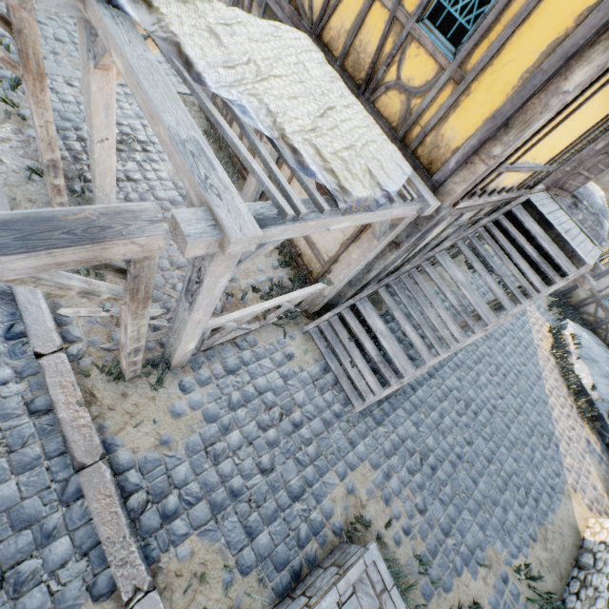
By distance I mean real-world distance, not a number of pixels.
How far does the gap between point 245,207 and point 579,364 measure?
1236 centimetres

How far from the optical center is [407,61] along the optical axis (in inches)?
150

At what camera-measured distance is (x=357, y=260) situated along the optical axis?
476cm

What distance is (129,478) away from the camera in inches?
139

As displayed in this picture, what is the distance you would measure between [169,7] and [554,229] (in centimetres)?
686

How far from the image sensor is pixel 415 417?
19.6 feet

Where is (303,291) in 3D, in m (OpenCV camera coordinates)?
(-0.02, -0.21, 4.94)

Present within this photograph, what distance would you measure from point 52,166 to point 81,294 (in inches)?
118

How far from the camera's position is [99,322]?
4.17 meters

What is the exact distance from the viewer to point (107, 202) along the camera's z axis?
467 centimetres

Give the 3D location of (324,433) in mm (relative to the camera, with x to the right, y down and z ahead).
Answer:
(331, 2086, 4926)

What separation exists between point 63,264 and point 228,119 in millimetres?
6562

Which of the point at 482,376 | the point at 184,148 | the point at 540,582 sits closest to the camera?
the point at 184,148

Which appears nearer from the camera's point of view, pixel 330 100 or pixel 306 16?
pixel 330 100

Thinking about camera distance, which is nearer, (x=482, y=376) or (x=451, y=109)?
(x=451, y=109)

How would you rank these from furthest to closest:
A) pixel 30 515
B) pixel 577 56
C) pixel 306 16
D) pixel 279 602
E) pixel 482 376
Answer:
pixel 482 376
pixel 306 16
pixel 279 602
pixel 30 515
pixel 577 56

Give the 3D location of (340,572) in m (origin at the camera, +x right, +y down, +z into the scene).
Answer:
(0.42, 3.13, 3.56)

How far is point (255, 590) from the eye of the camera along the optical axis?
357 cm

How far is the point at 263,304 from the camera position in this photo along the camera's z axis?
4477mm

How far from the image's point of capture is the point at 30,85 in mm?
3076

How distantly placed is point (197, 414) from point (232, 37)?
179 inches

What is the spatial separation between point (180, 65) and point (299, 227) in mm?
1821

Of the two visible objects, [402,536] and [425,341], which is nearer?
[402,536]
